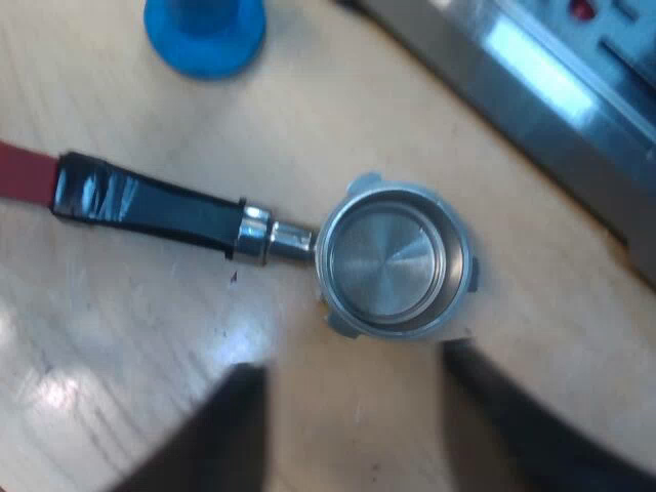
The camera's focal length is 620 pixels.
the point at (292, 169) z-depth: 0.273 metres
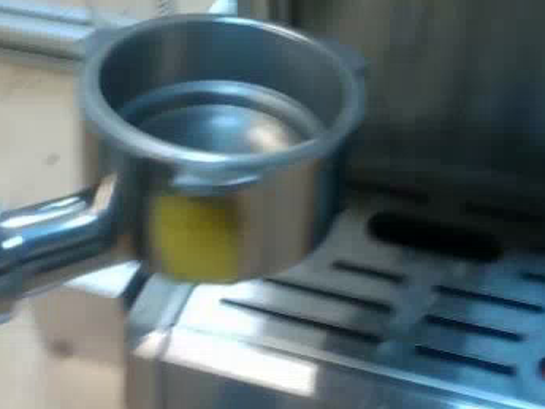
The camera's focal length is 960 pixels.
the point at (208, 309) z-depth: 0.378 metres
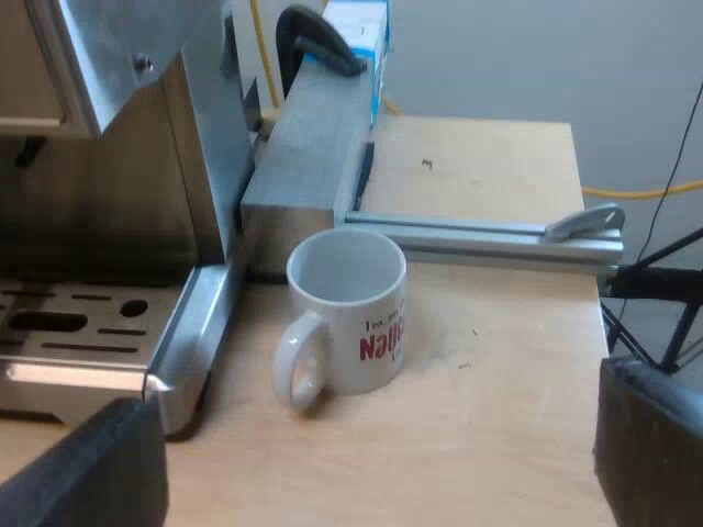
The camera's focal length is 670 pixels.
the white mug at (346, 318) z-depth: 0.432 metres
